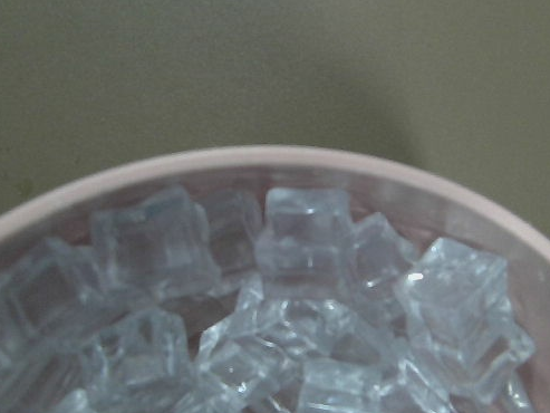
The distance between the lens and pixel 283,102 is 19 centimetres.
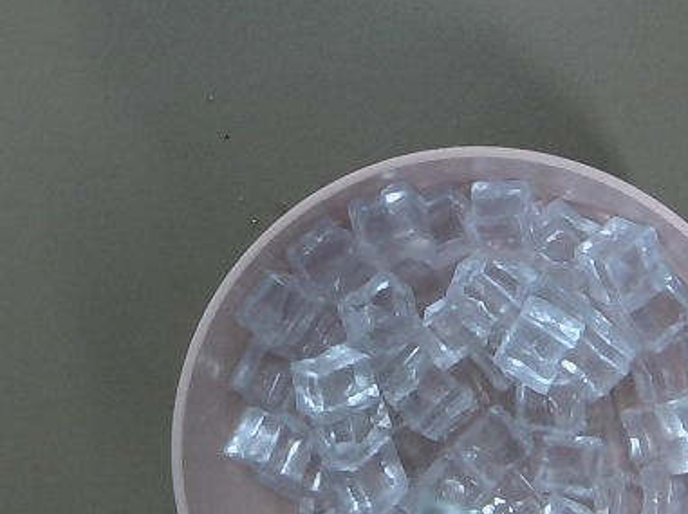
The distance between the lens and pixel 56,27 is 37 centimetres.
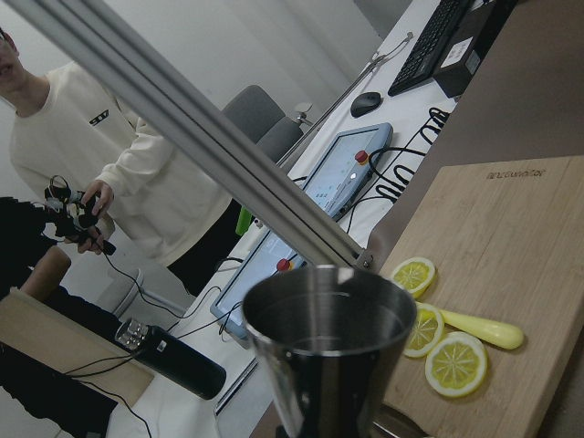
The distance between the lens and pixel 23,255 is 113 centimetres.
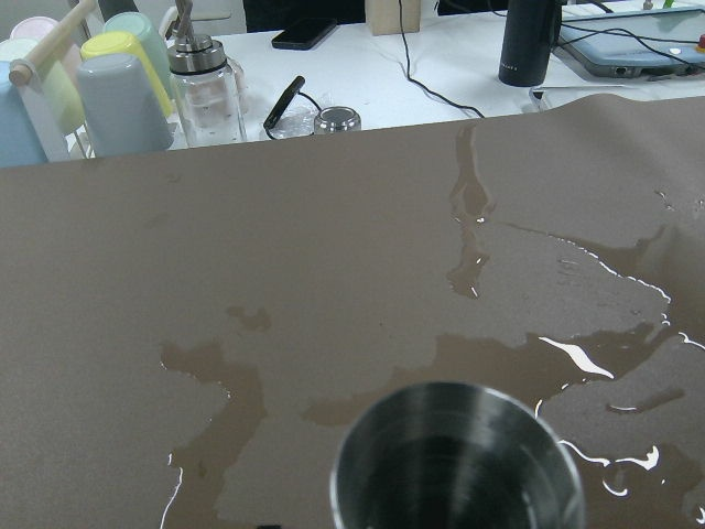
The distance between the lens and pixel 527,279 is 31 centimetres.
